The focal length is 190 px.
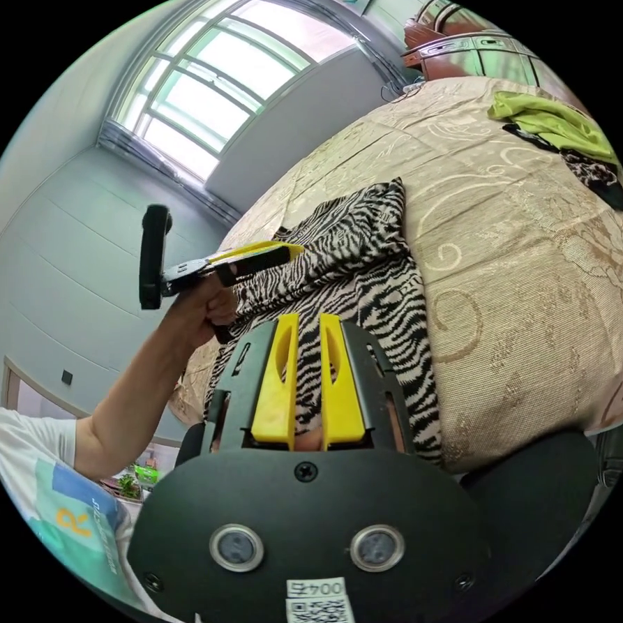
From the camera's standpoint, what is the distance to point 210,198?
2482mm

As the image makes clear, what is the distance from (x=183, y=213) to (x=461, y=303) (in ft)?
11.233

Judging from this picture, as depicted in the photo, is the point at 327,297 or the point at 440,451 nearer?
the point at 440,451

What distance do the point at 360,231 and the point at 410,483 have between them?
423mm

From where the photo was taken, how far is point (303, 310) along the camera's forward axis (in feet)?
1.331

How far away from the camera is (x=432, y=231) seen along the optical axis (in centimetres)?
28.0

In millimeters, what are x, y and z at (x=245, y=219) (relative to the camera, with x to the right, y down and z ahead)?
(-644, -903, 1728)

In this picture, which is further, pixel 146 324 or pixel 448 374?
pixel 146 324

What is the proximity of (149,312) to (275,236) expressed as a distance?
2025 millimetres

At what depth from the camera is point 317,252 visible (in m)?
0.484

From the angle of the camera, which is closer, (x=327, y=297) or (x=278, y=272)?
(x=327, y=297)

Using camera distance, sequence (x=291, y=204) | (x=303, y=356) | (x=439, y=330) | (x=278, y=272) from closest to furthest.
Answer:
(x=439, y=330), (x=303, y=356), (x=278, y=272), (x=291, y=204)

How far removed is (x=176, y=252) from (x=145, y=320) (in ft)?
3.370

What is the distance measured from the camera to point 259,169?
2.151 metres

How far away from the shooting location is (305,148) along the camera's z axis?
73.05 inches

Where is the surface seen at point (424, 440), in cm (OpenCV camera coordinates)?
(12.0, 13.4, 15.6)

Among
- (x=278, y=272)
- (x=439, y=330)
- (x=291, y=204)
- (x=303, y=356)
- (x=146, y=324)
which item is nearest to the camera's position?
(x=439, y=330)

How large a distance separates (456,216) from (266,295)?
481 mm

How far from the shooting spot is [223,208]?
2.628m

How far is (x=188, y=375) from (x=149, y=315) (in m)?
1.581

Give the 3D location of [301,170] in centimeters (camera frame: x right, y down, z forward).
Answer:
(-7.7, -103.4, 122.2)

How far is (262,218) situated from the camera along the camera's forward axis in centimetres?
117.3

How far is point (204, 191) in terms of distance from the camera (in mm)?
2428
